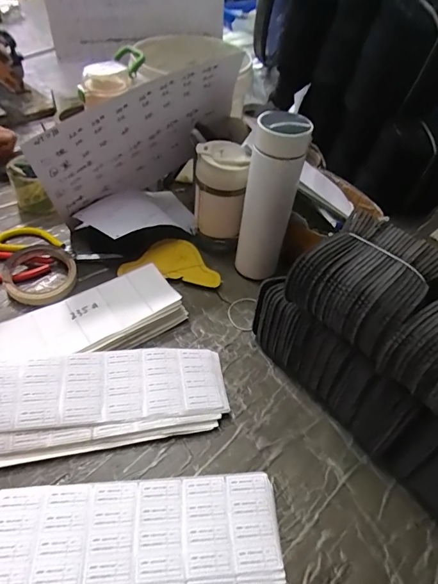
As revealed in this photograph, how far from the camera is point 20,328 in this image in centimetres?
46.7

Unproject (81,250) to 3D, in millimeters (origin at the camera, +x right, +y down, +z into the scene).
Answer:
(-208, -63, 592)

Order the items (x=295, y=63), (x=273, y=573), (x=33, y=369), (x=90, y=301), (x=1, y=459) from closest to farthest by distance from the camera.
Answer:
(x=273, y=573)
(x=1, y=459)
(x=33, y=369)
(x=90, y=301)
(x=295, y=63)

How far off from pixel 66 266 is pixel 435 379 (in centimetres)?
48.6

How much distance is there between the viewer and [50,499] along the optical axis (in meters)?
0.365

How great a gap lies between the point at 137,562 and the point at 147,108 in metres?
0.517

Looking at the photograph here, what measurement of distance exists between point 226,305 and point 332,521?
0.290 meters

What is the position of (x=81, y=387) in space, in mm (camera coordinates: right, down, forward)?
(-149, 103, 426)

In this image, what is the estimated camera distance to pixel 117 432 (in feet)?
1.328

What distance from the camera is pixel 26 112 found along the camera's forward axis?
34.59 inches

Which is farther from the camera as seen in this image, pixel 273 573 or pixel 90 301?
pixel 90 301

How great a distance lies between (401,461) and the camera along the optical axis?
0.391 m

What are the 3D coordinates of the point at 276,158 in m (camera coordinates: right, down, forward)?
(0.067, -0.155, 0.455)

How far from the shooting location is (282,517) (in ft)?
1.231

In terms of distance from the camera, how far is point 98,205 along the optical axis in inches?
24.14

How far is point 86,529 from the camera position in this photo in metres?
0.351

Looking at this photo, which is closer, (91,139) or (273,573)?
(273,573)

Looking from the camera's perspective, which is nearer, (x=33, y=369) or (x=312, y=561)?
(x=312, y=561)

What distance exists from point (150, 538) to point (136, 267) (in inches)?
13.13

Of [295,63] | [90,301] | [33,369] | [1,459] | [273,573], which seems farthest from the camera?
[295,63]

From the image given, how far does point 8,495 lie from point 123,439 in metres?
0.112

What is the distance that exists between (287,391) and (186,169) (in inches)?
17.72

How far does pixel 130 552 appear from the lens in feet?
1.123
